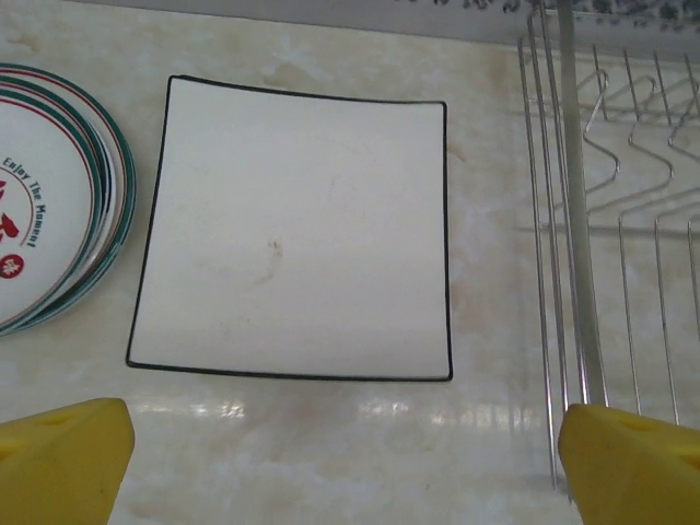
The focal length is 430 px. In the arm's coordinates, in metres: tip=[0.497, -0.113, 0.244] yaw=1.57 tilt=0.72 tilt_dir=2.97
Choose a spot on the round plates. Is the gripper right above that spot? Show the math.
Round plates: at (45, 234)
Spot straight below the gripper: (298, 390)
Error right in the image ≈ -0.175 m
Error up in the image ≈ 0.101 m
Image right, in the arm's axes = (cos(yaw), sin(yaw)) = (cos(1.57), sin(1.57)) = (0.001, 1.000)
Image up, in the arm's axes = (-sin(yaw), cos(yaw)) = (-1.000, 0.001)
Move = error right * image right + error up * image up = -0.175 * (0.001, 1.000) + 0.101 * (-1.000, 0.001) = (-0.101, -0.175) m
Target = tip + move = (0.497, -0.113) + (-0.101, -0.175) = (0.396, -0.288) m
Length of the move = sqrt((-0.101)^2 + (-0.175)^2) = 0.202 m
Lined up (within 0.02 m)? 0.202 >= 0.02, so no
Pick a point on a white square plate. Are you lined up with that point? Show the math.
White square plate: at (290, 230)
Spot straight below the gripper: (298, 390)
Error right in the image ≈ -0.011 m
Error up in the image ≈ 0.118 m
Image right, in the arm's axes = (cos(yaw), sin(yaw)) = (cos(1.57), sin(1.57)) = (0.001, 1.000)
Image up, in the arm's axes = (-sin(yaw), cos(yaw)) = (-1.000, 0.001)
Move = error right * image right + error up * image up = -0.011 * (0.001, 1.000) + 0.118 * (-1.000, 0.001) = (-0.118, -0.011) m
Target = tip + move = (0.497, -0.113) + (-0.118, -0.011) = (0.379, -0.124) m
Length of the move = sqrt((-0.118)^2 + (-0.011)^2) = 0.119 m
Lined up (within 0.02 m)? 0.119 >= 0.02, so no
